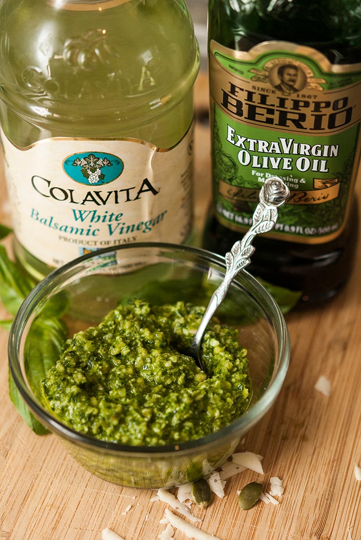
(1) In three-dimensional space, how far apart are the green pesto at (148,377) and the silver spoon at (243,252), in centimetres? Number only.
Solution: 6.0
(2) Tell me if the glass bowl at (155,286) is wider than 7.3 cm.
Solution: yes
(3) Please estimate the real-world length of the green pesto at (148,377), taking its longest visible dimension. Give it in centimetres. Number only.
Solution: 7.3
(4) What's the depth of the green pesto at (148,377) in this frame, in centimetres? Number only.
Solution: 35.7
